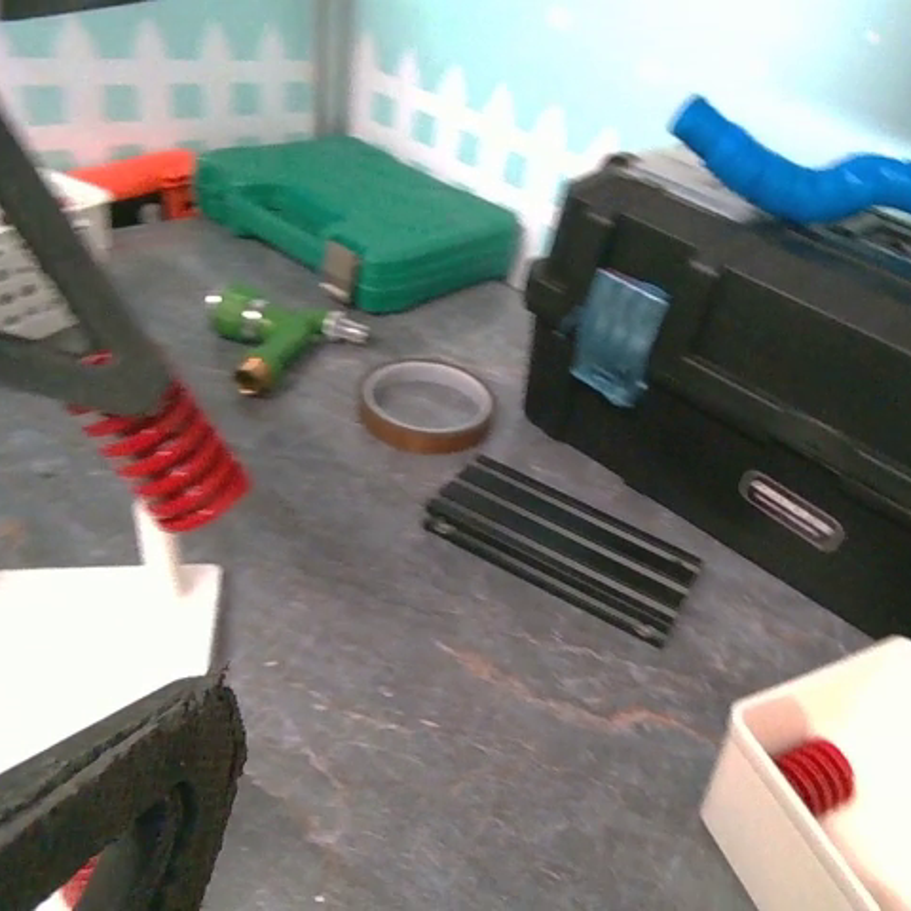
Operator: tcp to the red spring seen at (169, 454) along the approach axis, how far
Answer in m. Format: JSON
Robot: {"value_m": 0.114}
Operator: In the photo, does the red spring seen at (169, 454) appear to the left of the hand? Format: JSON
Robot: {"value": true}
